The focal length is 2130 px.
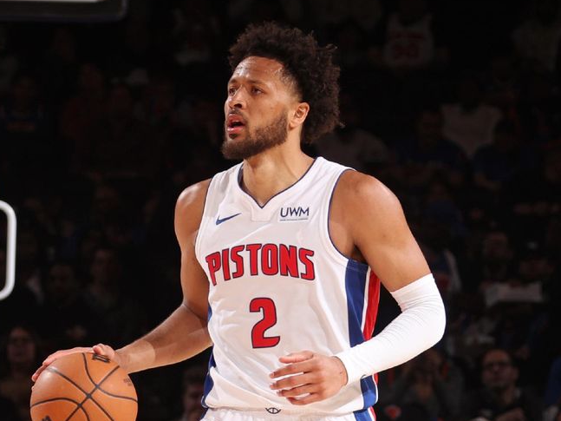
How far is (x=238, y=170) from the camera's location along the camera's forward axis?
7022 millimetres

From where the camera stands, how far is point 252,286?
6.33 metres

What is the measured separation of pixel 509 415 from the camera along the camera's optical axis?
12.0m

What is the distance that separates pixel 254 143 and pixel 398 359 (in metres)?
0.99

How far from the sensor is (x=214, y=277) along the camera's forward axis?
21.5ft

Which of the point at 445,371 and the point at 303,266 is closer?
the point at 303,266

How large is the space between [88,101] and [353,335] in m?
9.65

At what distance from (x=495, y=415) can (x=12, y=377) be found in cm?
280

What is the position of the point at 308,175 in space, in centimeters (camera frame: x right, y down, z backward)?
(9, -11, -671)

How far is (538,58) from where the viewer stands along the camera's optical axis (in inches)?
656

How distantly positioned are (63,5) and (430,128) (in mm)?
8710

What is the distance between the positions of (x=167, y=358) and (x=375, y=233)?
37.9 inches

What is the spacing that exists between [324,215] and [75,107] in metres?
9.44

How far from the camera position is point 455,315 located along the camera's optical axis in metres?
13.3

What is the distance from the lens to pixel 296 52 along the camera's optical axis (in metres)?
6.96

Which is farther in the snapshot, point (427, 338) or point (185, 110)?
point (185, 110)

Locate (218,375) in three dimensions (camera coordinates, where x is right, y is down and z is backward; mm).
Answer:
(-183, 489, -6336)

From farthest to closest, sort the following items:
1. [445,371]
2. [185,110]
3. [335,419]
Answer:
[185,110] → [445,371] → [335,419]

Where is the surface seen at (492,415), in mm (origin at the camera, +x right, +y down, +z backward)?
(1193, 1149, -11993)

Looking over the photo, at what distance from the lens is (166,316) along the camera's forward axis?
1325 cm

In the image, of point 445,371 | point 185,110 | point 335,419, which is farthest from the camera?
point 185,110

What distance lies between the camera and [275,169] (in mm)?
6769

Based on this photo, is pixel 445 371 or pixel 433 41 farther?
pixel 433 41
